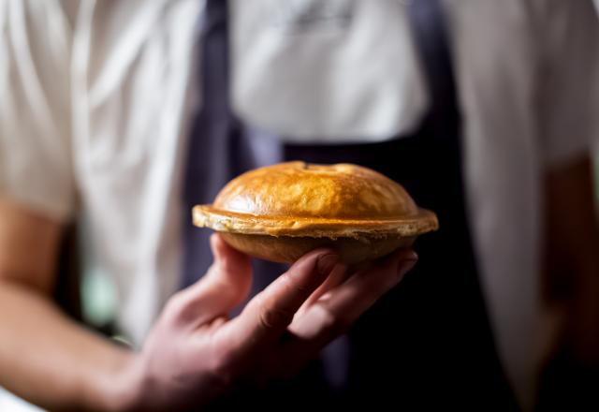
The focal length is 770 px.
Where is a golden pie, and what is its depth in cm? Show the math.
Location: (314, 213)
Edge pixels: (193, 211), (436, 218)
Size in the image = √((436 − 193)² + (218 − 211)²) = 243 px
True size ≈ 12.5 cm
Depth = focal length × true size ÷ size in the image = 770 × 12.5 ÷ 243 = 39.6 cm
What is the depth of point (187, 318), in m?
0.47
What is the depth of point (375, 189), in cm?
40.5
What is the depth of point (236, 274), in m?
0.45
